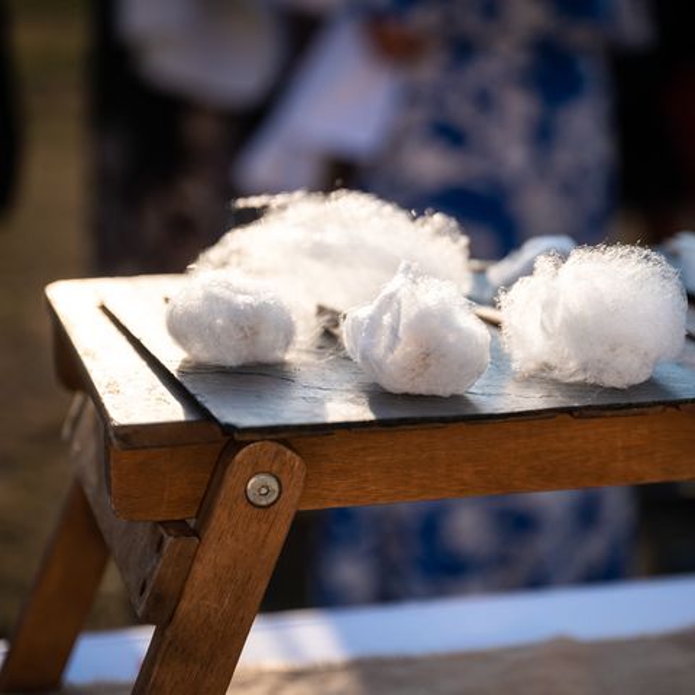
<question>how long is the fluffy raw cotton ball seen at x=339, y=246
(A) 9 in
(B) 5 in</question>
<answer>B</answer>
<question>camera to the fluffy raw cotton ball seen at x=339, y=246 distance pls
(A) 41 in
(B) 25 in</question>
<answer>A</answer>
